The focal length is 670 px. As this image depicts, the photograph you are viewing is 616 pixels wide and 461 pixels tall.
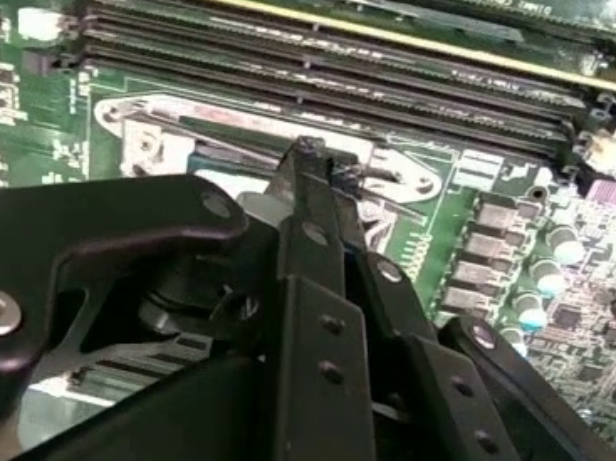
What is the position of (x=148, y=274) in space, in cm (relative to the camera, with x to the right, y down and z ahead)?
(-2.5, 0.7, 10.4)

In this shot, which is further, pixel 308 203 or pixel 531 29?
pixel 531 29

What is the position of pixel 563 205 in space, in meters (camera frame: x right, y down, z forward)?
(0.073, -0.007, 0.196)

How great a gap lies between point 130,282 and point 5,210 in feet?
0.085

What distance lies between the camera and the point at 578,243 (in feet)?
0.635

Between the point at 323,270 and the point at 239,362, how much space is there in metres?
0.027

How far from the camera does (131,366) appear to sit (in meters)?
0.244

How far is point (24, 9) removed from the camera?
0.523ft

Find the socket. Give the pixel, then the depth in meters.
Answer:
(230,134), 0.191 meters

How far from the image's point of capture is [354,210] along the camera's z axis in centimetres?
14.7

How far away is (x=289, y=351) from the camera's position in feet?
0.268

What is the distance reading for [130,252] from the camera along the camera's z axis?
9.3 centimetres

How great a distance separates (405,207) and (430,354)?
106 millimetres

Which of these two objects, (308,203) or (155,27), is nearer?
(308,203)

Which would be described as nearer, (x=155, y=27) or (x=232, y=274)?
(x=232, y=274)

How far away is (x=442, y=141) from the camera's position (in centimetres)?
18.3

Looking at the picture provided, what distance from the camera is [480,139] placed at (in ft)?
0.602
